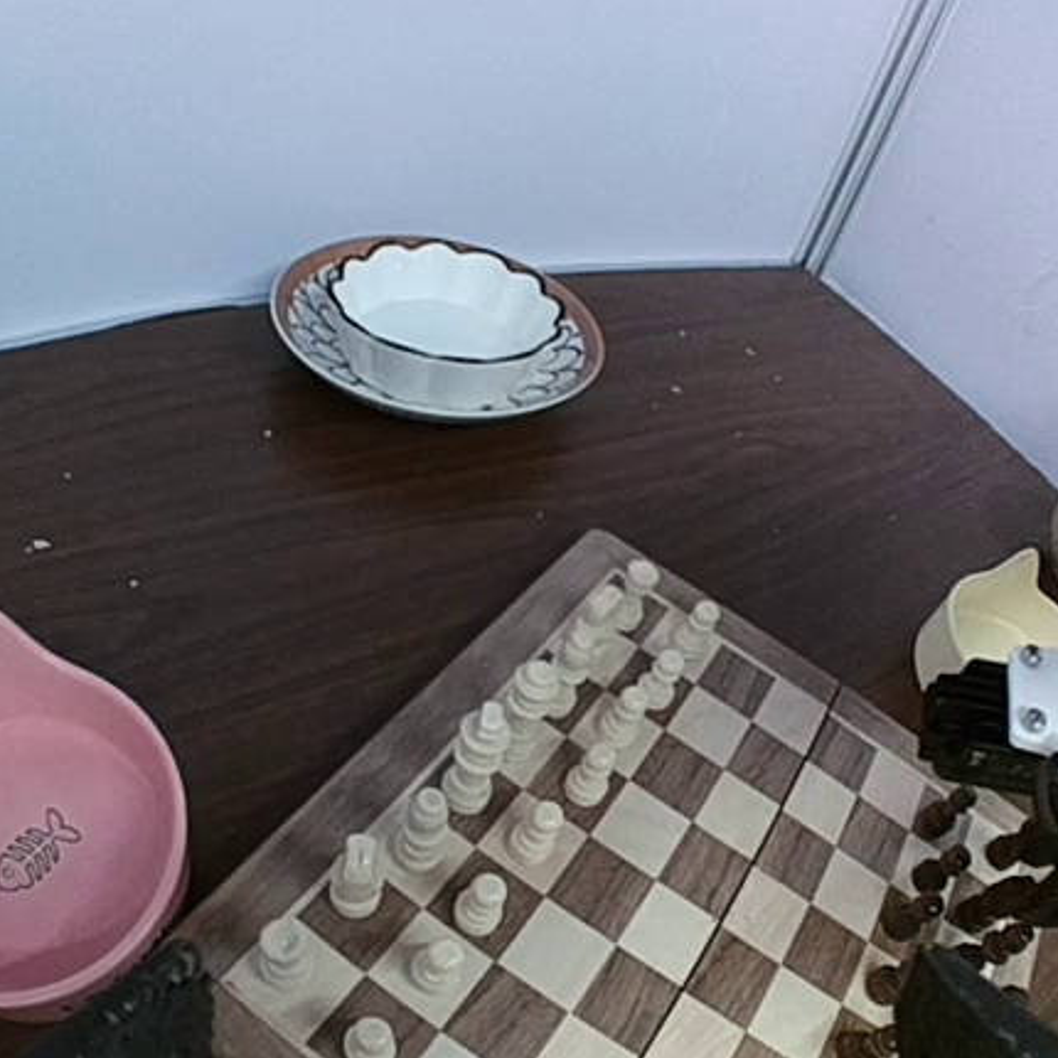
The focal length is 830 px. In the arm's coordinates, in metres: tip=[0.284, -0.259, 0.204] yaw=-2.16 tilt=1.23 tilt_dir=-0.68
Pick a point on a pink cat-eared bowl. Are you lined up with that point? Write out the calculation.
Pink cat-eared bowl: pixel (11, 808)
Where the gripper would land if it went straight down: below the image
Gap right in the image ≈ -0.158 m
Gap up in the image ≈ 0.087 m
Image right, in the arm's axes = (cos(yaw), sin(yaw)) = (cos(-2.16), sin(-2.16)) = (-0.556, -0.831)
Image up, in the arm's axes = (-sin(yaw), cos(yaw)) = (0.831, -0.556)
Move = gap right × image right + gap up × image up = -0.158 × (-0.556, -0.831) + 0.087 × (0.831, -0.556) = (0.160, 0.083) m
New position = tip + move = (0.284, -0.259) + (0.160, 0.083) = (0.444, -0.176) m
Distance to move = √(0.160² + 0.083²) = 0.180 m
Lined up (within 0.02 m)? 0.180 ≥ 0.02, so no
